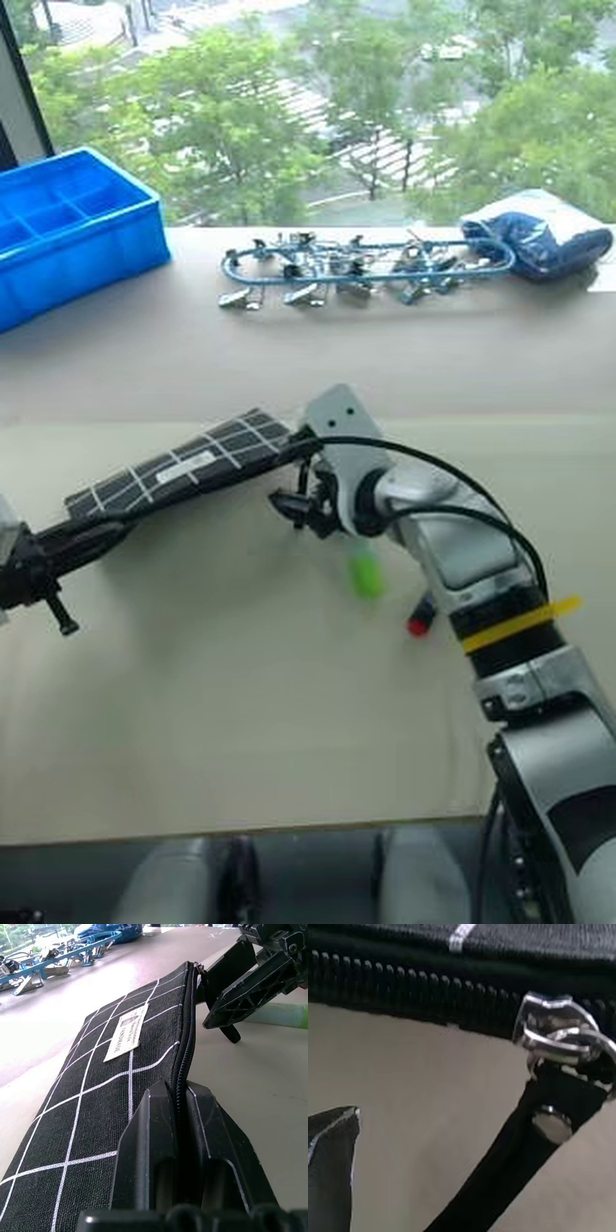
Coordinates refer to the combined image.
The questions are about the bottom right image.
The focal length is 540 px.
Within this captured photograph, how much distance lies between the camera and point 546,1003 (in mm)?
85

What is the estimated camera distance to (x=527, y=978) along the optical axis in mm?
87

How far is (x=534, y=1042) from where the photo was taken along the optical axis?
0.084m

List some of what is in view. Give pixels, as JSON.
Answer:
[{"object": "black zipper pull strap", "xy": [479, 1197]}]

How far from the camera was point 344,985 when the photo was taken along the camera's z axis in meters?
0.090

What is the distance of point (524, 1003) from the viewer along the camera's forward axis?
0.086m

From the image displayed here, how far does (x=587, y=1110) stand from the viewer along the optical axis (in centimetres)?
8.5

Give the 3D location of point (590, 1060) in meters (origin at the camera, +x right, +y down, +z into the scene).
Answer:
(0.020, -0.003, 0.083)

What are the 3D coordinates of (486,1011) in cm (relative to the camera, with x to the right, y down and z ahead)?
(0.4, -1.1, 8.9)

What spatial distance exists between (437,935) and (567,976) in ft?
0.075

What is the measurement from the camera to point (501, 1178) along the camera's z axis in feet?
0.304

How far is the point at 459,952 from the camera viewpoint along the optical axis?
0.088 m
